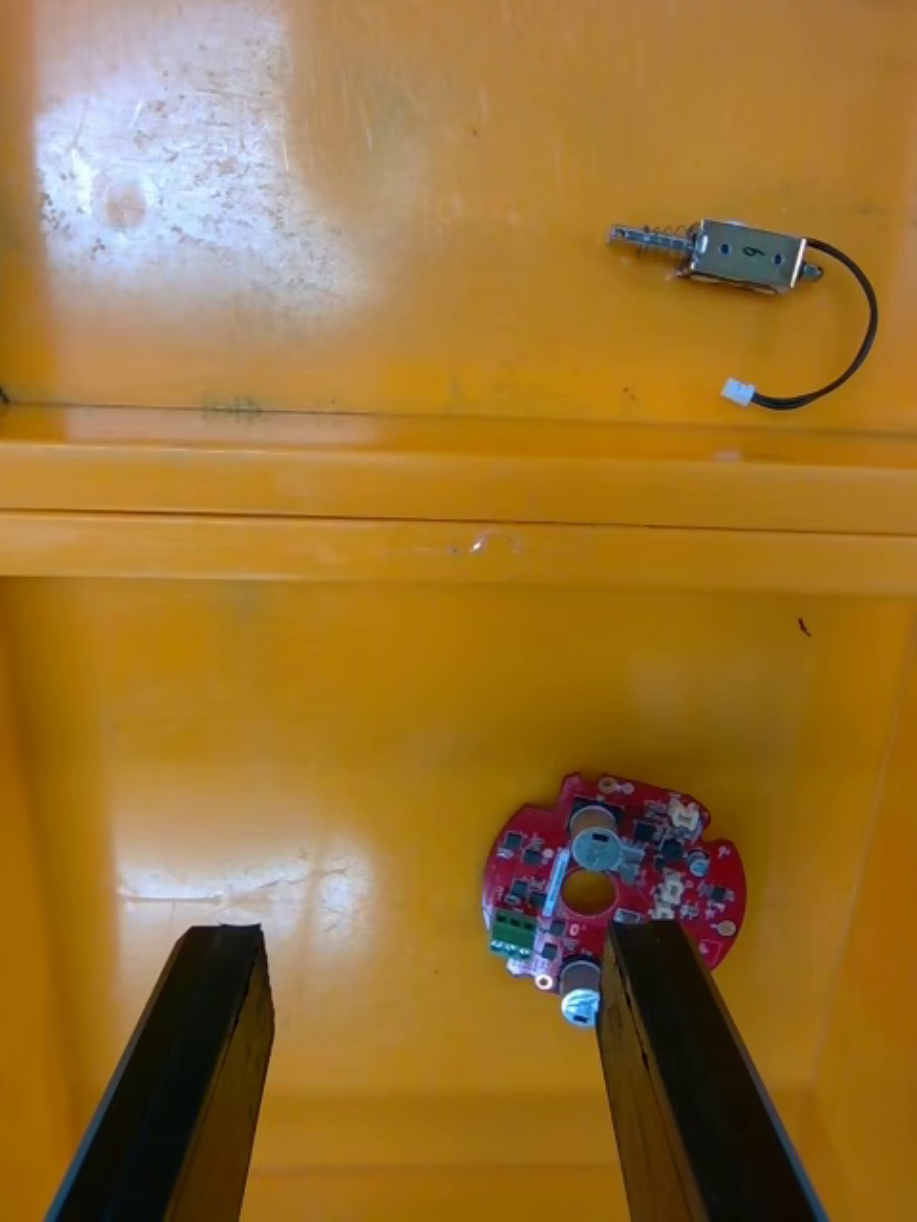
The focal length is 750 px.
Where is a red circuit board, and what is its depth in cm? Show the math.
Location: (667, 860)
Opposite edges: (484, 893), (738, 856)
Span in the image = √((738 − 484)² + (893 − 856)²) = 257 px
True span ≈ 8.9 cm
Distance = focal length × true span ÷ span in the image = 750 × 8.9 ÷ 257 = 26.0 cm
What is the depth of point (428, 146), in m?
0.207
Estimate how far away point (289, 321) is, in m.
0.218
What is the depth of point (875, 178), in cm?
21.2
